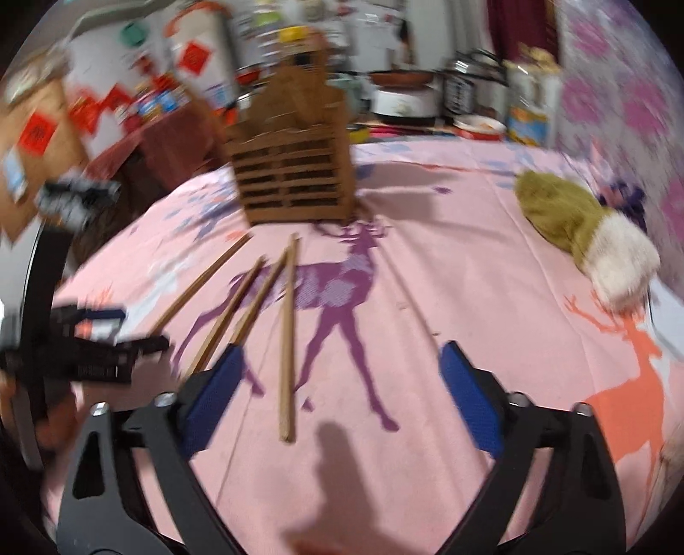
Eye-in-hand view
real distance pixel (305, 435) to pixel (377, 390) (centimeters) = 5.0
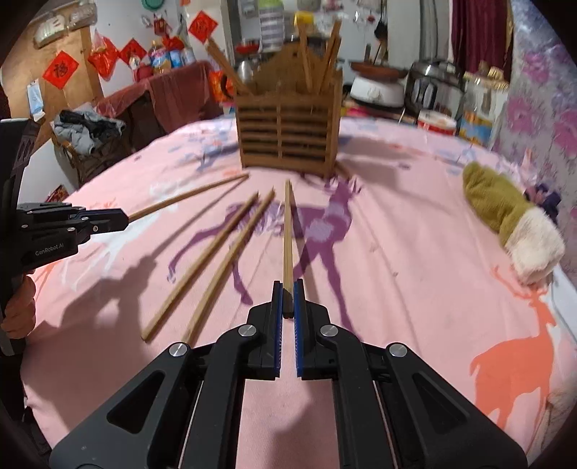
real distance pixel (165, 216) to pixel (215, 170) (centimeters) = 12.2
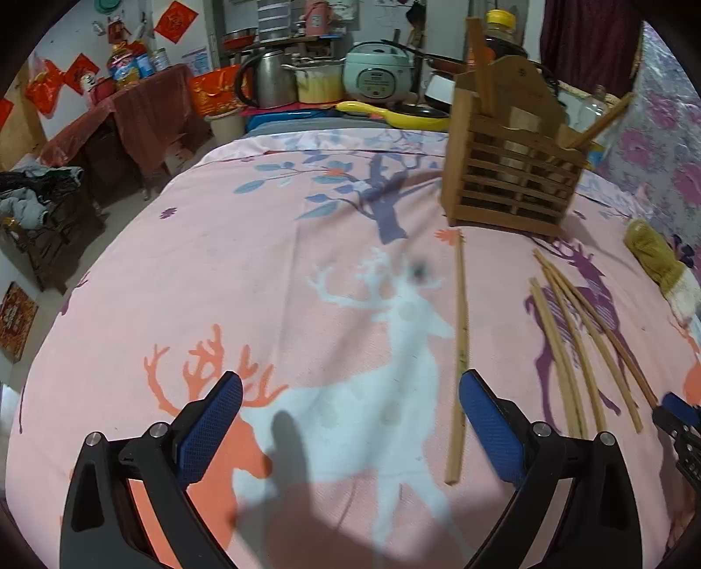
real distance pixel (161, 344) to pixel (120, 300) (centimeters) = 8.8
